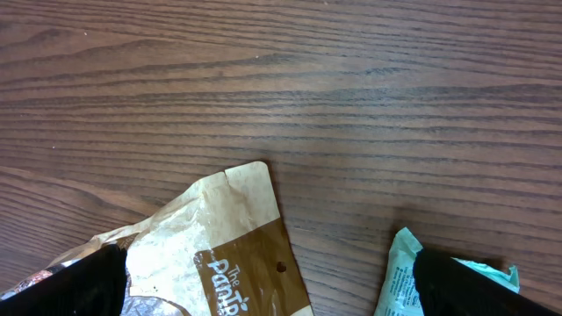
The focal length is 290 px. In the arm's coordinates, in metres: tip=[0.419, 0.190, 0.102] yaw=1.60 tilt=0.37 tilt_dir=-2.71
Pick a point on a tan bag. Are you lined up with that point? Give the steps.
Tan bag: at (219, 238)
Spot straight below the gripper: (301, 192)
Gap right in the picture ≈ -0.050 m
Gap up in the picture ≈ -0.025 m
Picture right, in the arm's axes = (cos(yaw), sin(yaw)) = (cos(1.60), sin(1.60)) = (-0.029, 1.000)
Picture up, in the arm's axes = (-sin(yaw), cos(yaw)) = (-1.000, -0.029)
Move = gap right × picture right + gap up × picture up = -0.050 × (-0.029, 1.000) + (-0.025) × (-1.000, -0.029) = (0.026, -0.049) m
New position = tip + move = (0.419, 0.190) + (0.026, -0.049) = (0.445, 0.141) m
Length of the move = √(0.026² + (-0.049)²) = 0.055 m
Lined up (within 0.02 m)? 0.055 ≥ 0.02, so no
